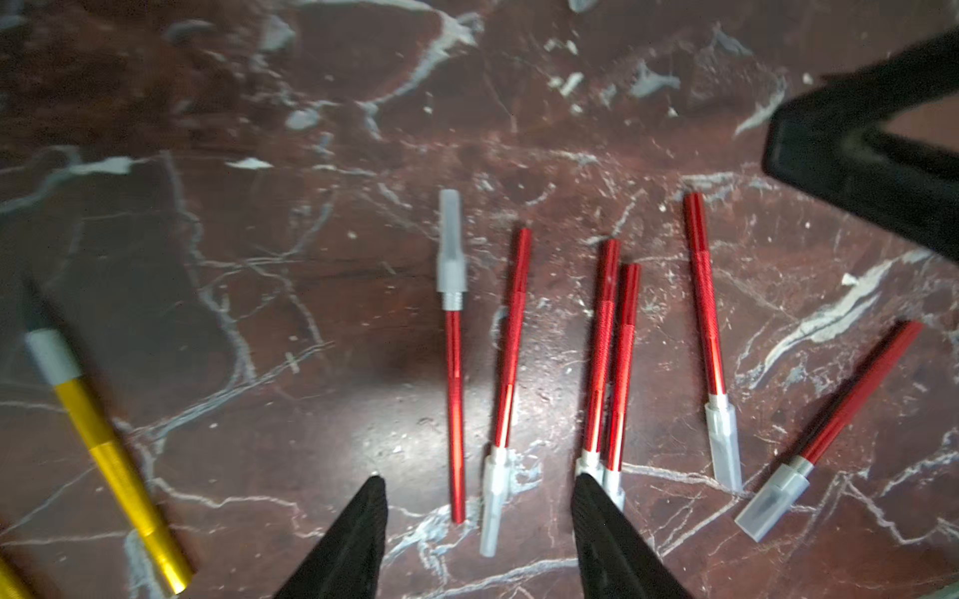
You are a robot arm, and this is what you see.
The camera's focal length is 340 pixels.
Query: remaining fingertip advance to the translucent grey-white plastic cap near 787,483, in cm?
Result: 5.4
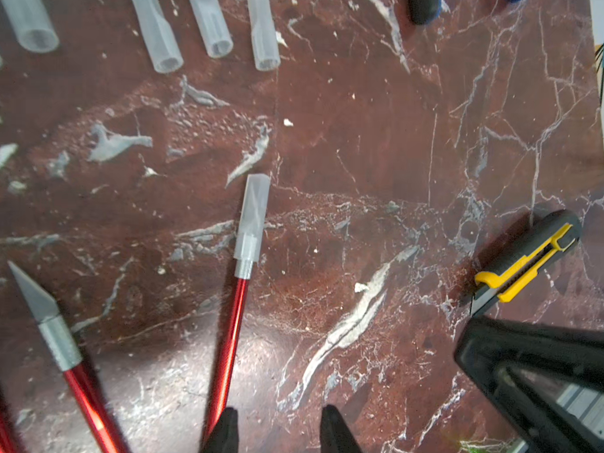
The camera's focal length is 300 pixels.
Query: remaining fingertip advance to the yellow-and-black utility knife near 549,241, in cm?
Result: 15.7
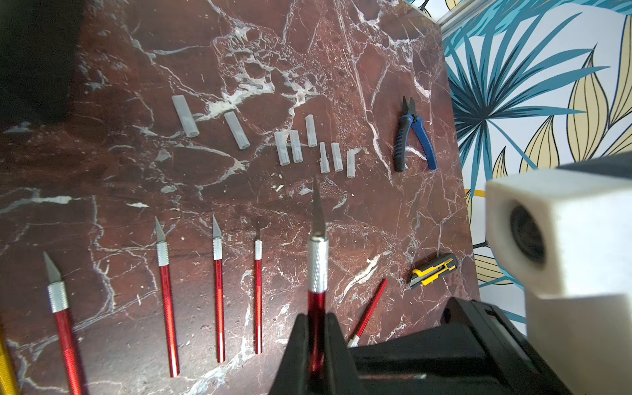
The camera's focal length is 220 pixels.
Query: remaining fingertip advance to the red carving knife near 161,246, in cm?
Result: 10.2
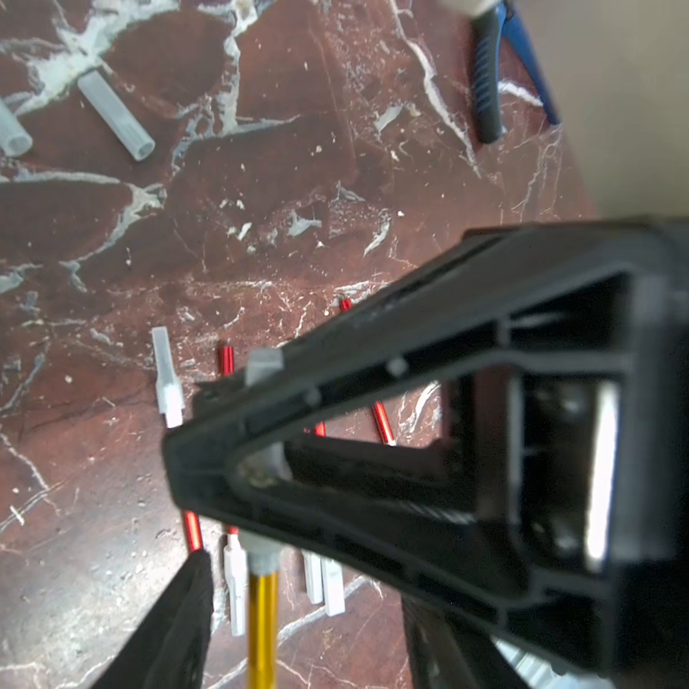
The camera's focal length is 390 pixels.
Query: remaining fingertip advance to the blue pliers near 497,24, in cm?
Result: 33.4
